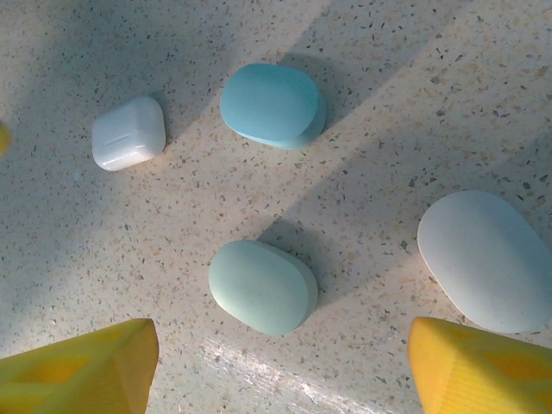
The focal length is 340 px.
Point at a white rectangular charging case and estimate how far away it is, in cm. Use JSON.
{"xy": [129, 132], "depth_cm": 22.2}
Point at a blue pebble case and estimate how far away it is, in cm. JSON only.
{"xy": [272, 104], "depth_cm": 17.5}
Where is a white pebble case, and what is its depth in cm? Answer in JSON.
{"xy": [490, 259], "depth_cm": 13.0}
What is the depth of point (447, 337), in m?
0.076
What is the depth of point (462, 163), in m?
0.161
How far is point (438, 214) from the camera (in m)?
0.141
